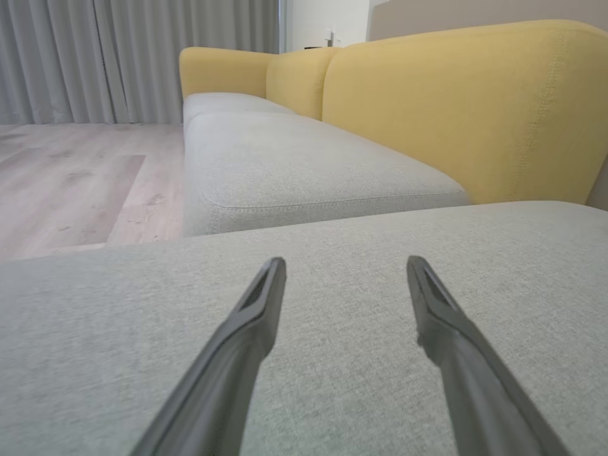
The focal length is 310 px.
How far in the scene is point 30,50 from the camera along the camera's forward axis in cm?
268.7

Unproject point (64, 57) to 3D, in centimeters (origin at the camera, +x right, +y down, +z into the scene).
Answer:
(-196.1, -139.7, 276.0)

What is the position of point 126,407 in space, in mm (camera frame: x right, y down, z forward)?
(-74, 76, 134)

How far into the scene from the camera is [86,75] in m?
2.855

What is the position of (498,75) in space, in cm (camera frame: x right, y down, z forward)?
(39.8, -31.7, 59.5)

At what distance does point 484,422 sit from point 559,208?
0.522 meters

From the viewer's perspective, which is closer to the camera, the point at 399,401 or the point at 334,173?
the point at 399,401

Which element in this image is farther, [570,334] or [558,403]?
[570,334]

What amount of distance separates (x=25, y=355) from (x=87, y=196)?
145.5 cm

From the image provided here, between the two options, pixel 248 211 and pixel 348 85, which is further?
pixel 348 85

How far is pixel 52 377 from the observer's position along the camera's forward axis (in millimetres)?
149

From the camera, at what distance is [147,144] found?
231.6 cm

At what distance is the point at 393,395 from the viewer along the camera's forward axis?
134mm

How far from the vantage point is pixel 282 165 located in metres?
0.590

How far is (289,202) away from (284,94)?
1729mm

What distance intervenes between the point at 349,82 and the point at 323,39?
1170 mm

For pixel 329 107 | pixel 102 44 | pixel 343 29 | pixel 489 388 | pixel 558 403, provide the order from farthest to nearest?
pixel 102 44, pixel 343 29, pixel 329 107, pixel 558 403, pixel 489 388

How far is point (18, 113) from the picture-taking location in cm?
280.4

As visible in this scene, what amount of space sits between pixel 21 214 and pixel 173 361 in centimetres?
141.8

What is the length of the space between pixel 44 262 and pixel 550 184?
0.804 meters

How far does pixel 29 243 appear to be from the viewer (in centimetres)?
102.7

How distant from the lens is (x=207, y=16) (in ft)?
9.666

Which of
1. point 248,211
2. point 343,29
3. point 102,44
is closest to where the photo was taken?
point 248,211
